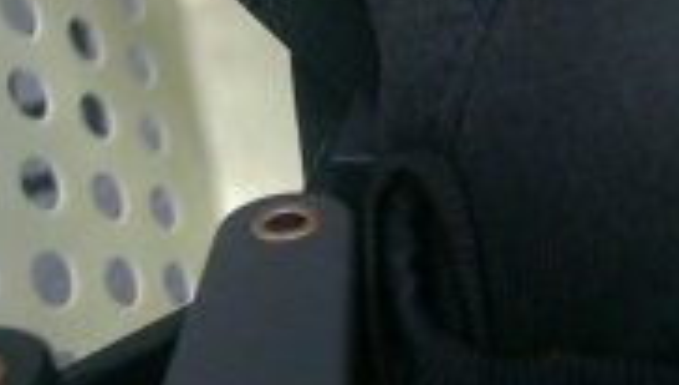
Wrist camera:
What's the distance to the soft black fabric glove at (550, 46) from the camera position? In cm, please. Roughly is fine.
~7 centimetres
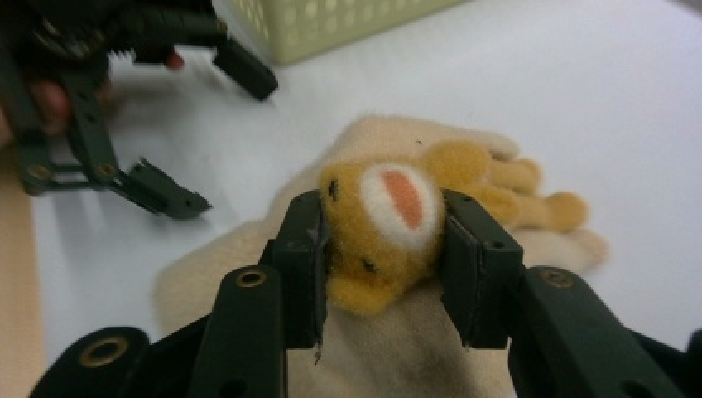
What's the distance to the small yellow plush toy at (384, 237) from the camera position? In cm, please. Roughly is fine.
~9 centimetres
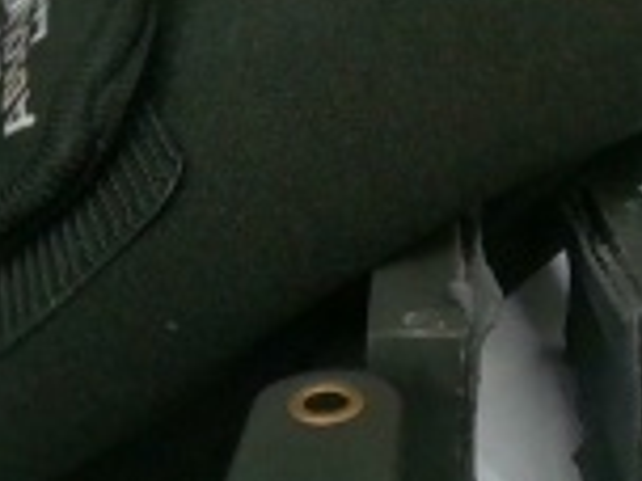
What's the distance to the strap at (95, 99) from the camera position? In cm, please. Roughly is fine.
~11 centimetres
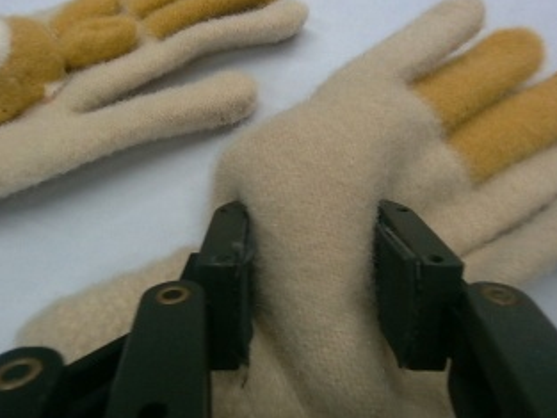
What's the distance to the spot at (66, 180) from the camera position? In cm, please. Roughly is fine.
~13 centimetres
